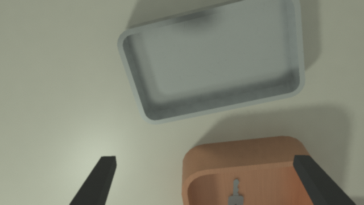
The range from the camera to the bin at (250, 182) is 0.40 m.
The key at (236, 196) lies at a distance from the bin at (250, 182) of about 0.03 m.
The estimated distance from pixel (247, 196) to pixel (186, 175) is 0.12 m.
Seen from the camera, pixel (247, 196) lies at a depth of 0.41 m.
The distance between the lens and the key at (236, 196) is 0.41 m.
